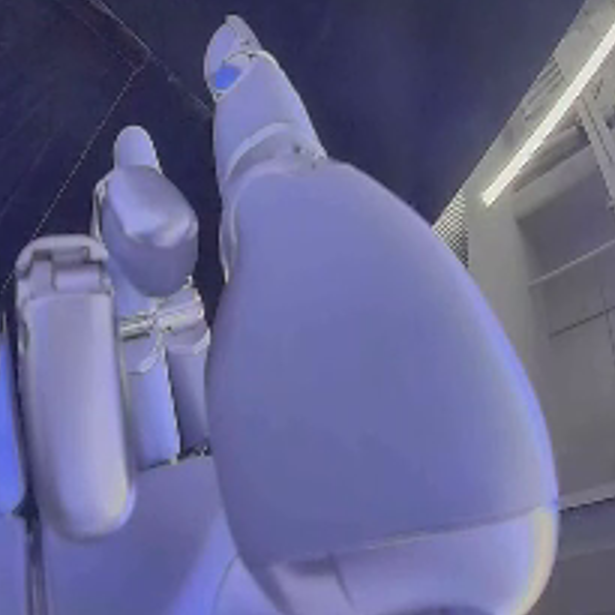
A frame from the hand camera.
the spot at (526, 157) camera distance - 2.33 metres
the spot at (523, 271) range from camera - 2.74 metres
the spot at (94, 22) depth - 0.79 metres
line length the spot at (94, 22) to the spot at (526, 157) - 2.48 metres
